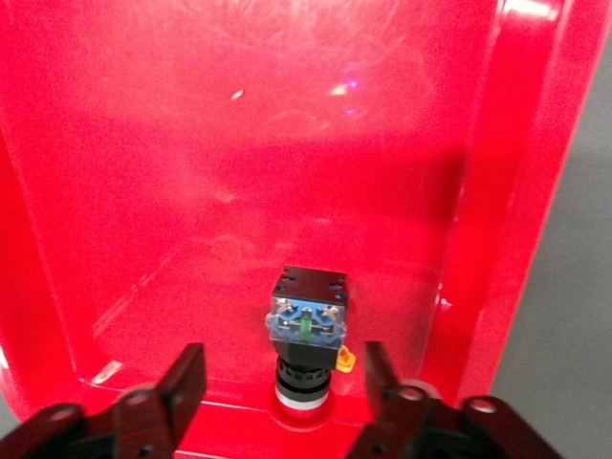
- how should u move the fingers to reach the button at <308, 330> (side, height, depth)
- 0.010 m right, 0.021 m up and 0.002 m back, relative to the hand.
